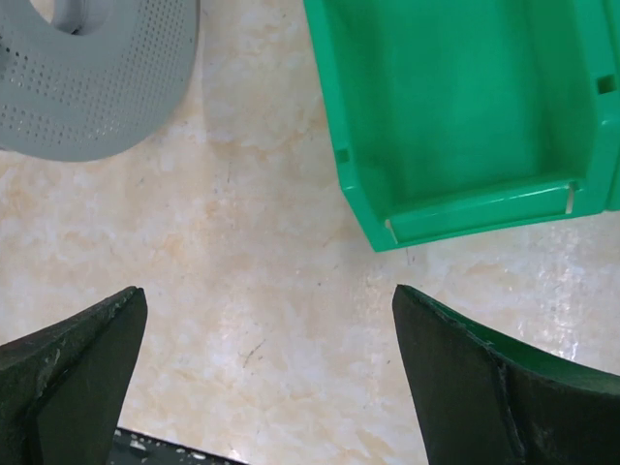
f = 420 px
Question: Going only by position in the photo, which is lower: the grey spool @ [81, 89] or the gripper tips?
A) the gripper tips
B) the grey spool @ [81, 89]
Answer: A

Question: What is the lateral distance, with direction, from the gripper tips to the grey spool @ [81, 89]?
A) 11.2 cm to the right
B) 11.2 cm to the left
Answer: B

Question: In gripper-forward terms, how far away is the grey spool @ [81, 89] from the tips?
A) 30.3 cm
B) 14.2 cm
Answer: B

